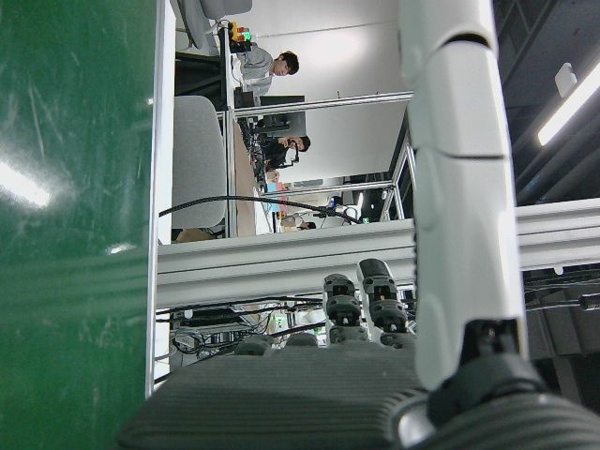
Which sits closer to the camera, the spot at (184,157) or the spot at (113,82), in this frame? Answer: spot at (113,82)
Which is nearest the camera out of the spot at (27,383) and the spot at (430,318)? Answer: spot at (430,318)
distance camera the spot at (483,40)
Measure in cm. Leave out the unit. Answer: 6.2
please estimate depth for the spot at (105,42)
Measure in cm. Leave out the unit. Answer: 25.7
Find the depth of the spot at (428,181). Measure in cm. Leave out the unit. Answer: 6.5
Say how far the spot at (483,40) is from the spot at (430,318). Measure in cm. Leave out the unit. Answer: 4.1
